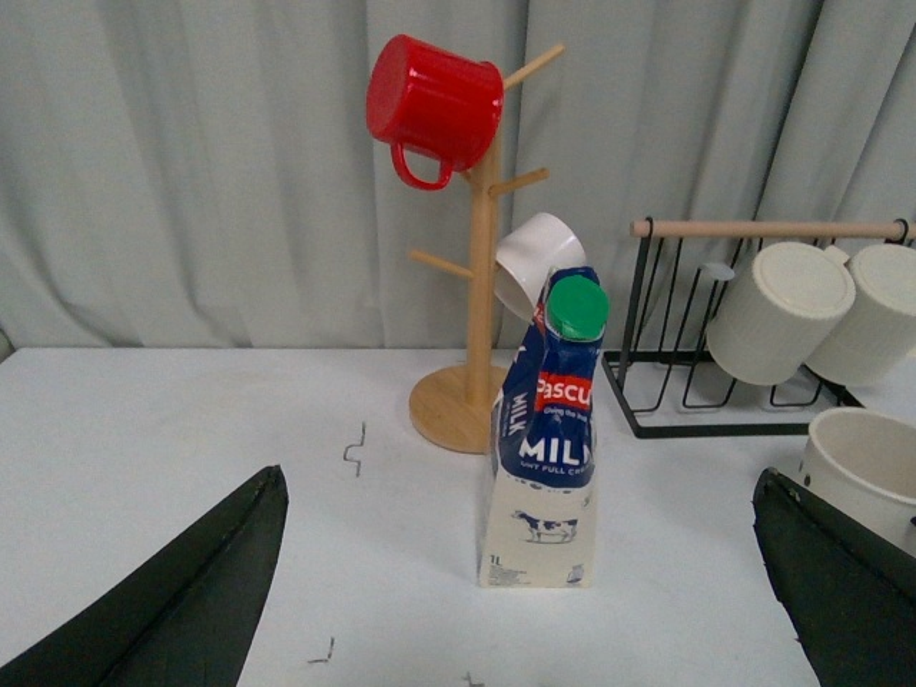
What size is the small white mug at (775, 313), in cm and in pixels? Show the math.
Actual size ≈ 12.9 cm
Opposite edges: (726, 371), (833, 246)
Apparent size = sqrt((833 - 726)^2 + (371 - 246)^2) = 165 px
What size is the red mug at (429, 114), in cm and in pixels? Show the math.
Actual size ≈ 8.4 cm
Opposite edges: (407, 182), (450, 53)
Apparent size = sqrt((450 - 407)^2 + (182 - 53)^2) = 136 px
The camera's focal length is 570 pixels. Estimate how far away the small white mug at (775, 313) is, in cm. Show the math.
Depth = focal length * actual size / apparent size = 570 * 12.9 / 165 = 44.6 cm
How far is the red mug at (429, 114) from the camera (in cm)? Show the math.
Depth = focal length * actual size / apparent size = 570 * 8.4 / 136 = 35.2 cm
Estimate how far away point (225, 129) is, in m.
0.48
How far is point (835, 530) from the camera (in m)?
0.08
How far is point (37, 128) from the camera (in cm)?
48.4
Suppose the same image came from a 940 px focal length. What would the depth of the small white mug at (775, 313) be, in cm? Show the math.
Depth = focal length * actual size / apparent size = 940 * 12.9 / 165 = 73.5 cm
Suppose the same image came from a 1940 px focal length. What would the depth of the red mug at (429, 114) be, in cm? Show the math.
Depth = focal length * actual size / apparent size = 1940 * 8.4 / 136 = 119.8 cm
